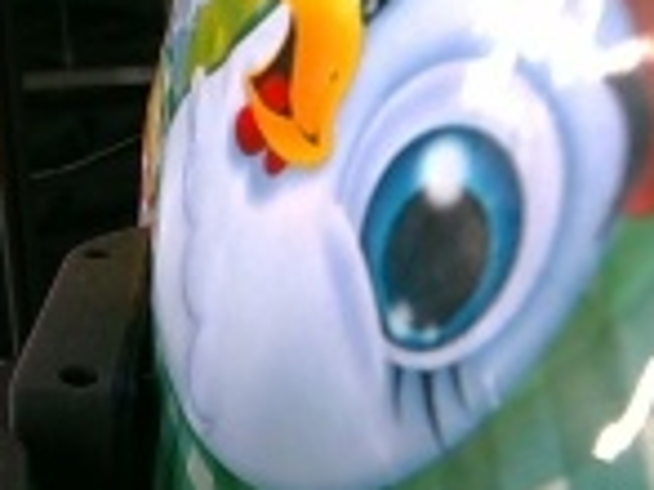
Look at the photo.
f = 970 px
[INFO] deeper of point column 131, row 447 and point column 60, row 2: point column 60, row 2
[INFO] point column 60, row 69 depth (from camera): 1.60 m
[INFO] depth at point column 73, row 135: 1.83 m
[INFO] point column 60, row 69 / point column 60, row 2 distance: 0.30 m
